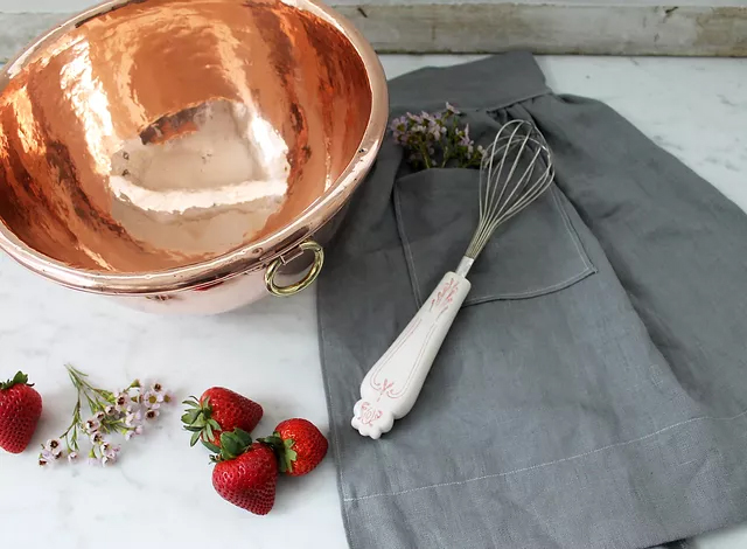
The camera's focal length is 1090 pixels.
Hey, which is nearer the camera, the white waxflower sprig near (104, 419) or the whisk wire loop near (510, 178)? The white waxflower sprig.
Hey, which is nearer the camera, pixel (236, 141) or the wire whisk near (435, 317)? The wire whisk near (435, 317).
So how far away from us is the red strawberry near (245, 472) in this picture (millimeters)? 565 millimetres.
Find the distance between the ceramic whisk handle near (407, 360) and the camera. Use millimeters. 612 millimetres.
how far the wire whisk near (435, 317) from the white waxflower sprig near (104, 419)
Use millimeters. 195 millimetres.
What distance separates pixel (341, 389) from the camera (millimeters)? 621 millimetres.
